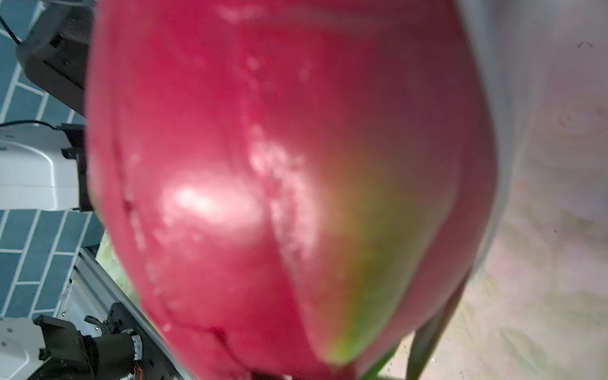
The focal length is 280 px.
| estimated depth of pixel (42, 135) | 251 millimeters. |
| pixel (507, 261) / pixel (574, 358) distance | 74 millimeters. |
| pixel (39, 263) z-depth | 600 millimeters. |
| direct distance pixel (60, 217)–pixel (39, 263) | 99 millimeters. |
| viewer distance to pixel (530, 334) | 203 millimeters. |
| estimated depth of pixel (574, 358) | 187 millimeters. |
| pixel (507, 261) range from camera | 223 millimeters. |
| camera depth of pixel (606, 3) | 230 millimeters. |
